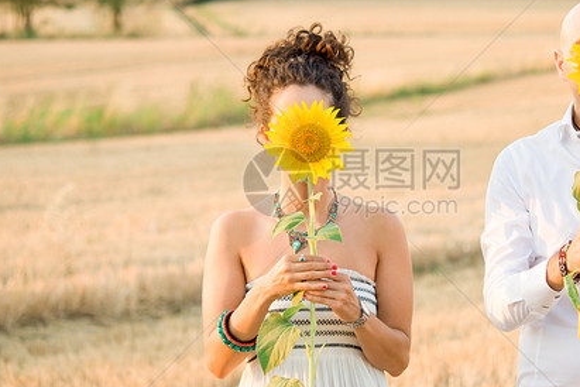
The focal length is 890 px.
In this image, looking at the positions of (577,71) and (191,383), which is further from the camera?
(191,383)

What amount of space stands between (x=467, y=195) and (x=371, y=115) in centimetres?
876

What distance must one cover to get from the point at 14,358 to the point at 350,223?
5.78 m

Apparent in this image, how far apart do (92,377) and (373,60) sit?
67.1ft

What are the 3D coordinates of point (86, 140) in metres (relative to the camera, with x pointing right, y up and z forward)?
(-4.61, 1.21, 20.59)

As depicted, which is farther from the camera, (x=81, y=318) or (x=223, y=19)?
(x=223, y=19)

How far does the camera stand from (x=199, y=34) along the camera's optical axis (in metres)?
30.8

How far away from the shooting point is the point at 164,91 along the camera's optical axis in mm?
23561

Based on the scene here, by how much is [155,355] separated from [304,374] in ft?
17.6

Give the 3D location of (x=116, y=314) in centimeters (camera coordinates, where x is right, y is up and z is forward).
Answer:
(-175, -122, 915)

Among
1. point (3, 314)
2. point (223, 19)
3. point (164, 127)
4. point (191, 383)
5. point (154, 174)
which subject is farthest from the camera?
point (223, 19)

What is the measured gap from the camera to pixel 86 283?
30.2 ft

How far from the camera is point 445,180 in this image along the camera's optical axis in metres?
14.5

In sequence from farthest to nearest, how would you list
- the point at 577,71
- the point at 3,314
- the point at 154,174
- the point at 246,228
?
the point at 154,174 → the point at 3,314 → the point at 246,228 → the point at 577,71

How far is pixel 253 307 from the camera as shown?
2594 mm

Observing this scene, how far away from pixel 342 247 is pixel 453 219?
31.7ft

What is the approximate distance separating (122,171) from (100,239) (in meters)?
4.84

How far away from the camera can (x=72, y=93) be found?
74.0 ft

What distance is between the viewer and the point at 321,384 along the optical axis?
111 inches

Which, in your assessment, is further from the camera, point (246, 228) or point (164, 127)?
point (164, 127)

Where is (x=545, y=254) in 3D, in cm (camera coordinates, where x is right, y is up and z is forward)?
(81, -19, 275)

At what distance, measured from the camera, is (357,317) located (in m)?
2.60

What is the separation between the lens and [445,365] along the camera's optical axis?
6803mm
